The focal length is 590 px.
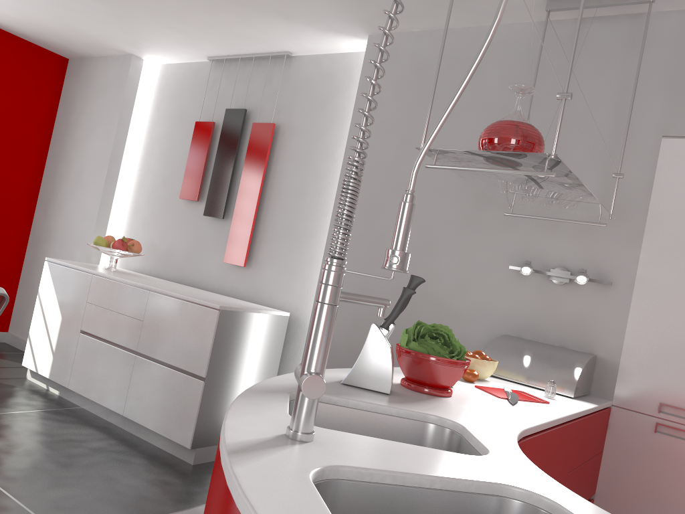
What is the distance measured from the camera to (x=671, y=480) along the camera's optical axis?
7.73ft

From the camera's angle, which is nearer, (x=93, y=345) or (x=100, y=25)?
(x=93, y=345)

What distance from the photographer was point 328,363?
334 centimetres

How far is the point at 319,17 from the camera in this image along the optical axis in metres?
3.42

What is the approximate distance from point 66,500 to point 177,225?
7.85ft

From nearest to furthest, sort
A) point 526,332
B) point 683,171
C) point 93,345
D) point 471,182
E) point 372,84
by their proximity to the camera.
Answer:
point 372,84 < point 471,182 < point 683,171 < point 526,332 < point 93,345

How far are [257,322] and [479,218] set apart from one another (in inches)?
55.8

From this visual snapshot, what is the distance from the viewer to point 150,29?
4.17m

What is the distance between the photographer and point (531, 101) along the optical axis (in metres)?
2.70

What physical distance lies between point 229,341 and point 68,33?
9.83ft

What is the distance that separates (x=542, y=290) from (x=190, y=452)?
2049 millimetres

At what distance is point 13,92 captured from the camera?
5.02 m

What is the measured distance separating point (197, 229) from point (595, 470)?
309 centimetres

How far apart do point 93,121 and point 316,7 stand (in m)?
2.61

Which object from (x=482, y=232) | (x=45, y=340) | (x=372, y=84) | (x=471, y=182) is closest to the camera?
(x=372, y=84)

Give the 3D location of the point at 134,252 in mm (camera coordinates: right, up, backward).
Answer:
(-1503, 31, -4279)

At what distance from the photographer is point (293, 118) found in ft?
13.2

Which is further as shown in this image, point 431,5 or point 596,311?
point 431,5

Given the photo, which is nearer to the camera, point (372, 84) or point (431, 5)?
point (372, 84)

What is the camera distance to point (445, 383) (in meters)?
1.72

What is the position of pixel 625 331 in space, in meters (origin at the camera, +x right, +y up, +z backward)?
(1.20, -0.32, -2.52)

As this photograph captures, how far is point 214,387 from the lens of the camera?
129 inches

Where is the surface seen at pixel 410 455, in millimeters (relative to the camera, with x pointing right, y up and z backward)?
(120, -349, -1045)
